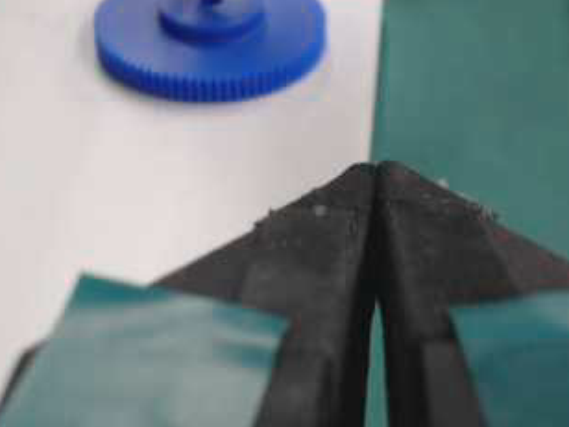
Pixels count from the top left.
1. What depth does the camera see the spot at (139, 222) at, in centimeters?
about 52 cm
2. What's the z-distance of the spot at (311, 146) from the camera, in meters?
about 0.57 m
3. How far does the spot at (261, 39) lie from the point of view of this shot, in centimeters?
about 61 cm
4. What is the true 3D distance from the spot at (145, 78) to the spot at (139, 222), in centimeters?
about 10 cm
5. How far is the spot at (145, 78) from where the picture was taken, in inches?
about 23 in
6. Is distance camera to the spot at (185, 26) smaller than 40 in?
yep
